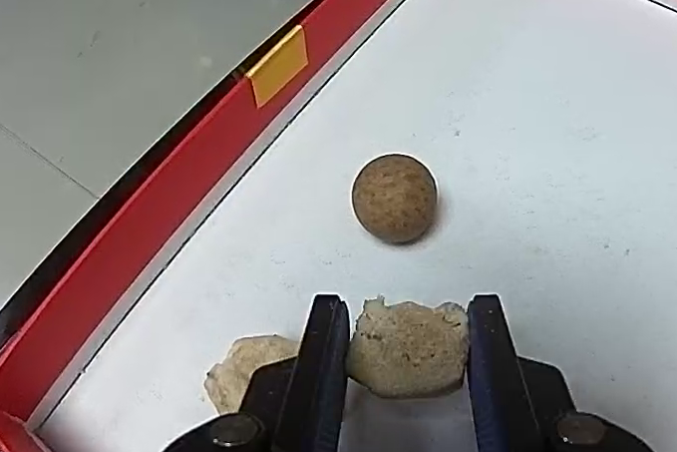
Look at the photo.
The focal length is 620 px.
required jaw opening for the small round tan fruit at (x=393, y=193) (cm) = 2
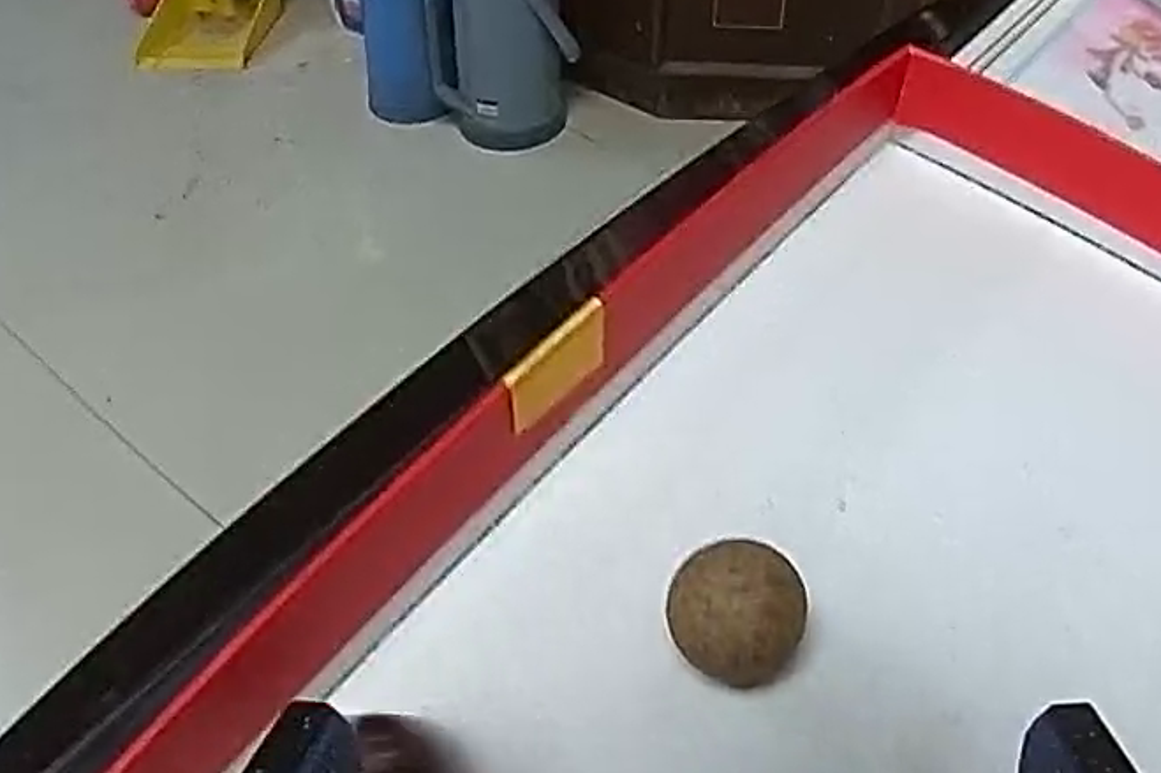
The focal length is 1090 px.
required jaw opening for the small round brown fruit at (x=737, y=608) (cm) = 2
